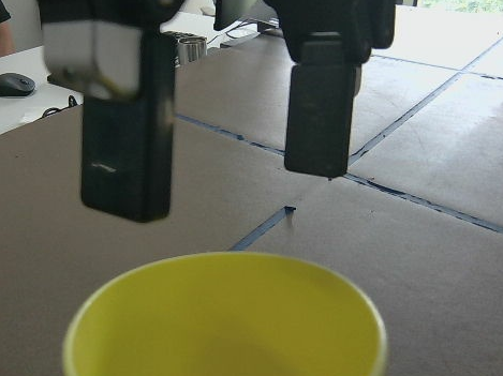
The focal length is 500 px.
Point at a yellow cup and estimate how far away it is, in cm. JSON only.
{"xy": [222, 329], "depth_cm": 15.4}
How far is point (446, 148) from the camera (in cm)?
58.1
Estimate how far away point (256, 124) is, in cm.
67.0
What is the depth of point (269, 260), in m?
0.156
